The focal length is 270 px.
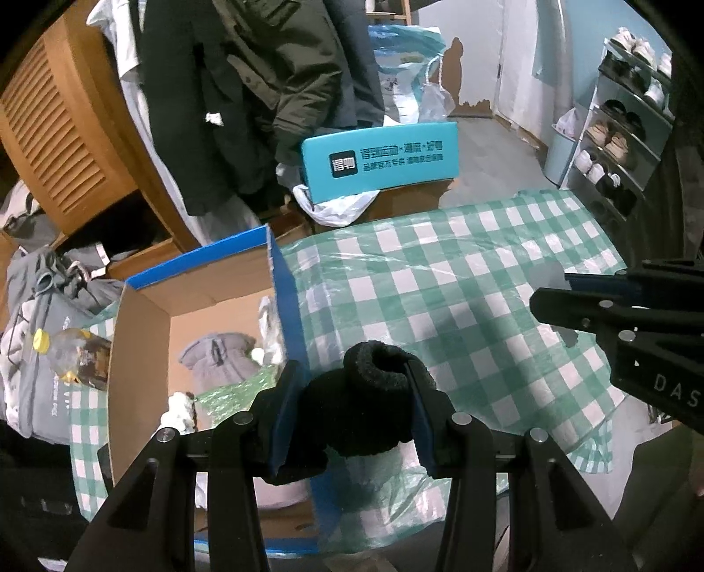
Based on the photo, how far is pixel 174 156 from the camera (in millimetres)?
411

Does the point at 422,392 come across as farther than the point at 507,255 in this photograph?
No

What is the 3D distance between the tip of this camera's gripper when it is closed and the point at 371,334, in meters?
0.192

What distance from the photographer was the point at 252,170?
19.96 inches

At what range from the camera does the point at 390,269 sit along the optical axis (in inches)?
14.57

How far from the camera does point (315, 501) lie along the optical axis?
14.5 cm

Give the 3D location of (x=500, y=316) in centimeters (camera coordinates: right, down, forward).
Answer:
(20.6, 2.7, 33.1)

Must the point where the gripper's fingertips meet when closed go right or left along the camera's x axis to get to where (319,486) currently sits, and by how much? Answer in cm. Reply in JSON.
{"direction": "left", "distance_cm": 2.4}

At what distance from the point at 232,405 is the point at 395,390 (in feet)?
0.657

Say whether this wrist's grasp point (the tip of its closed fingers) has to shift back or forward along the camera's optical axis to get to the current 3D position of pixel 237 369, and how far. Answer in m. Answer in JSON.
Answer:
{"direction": "forward", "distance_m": 0.134}

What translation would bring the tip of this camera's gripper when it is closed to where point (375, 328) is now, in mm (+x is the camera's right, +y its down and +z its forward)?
(31, 4, 194)

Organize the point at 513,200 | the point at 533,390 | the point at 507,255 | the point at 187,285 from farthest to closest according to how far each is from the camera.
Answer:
1. the point at 513,200
2. the point at 507,255
3. the point at 187,285
4. the point at 533,390

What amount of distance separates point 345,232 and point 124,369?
0.362 metres

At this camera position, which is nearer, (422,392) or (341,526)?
(422,392)

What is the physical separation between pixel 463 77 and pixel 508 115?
414mm

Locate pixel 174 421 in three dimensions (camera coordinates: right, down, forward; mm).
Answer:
(-212, 150, 249)

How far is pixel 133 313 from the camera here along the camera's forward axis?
0.275m

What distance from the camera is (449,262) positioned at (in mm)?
374

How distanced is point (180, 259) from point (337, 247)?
215 mm

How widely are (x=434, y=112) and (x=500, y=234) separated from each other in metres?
0.335

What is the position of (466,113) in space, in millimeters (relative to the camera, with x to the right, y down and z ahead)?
(782, -1231, 1387)

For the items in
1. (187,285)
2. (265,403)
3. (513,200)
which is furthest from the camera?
(513,200)

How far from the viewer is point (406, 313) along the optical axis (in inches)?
13.31

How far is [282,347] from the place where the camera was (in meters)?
0.202

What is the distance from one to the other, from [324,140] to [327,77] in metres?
0.128

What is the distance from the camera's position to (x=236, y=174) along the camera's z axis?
0.506m

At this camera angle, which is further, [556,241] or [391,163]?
[391,163]
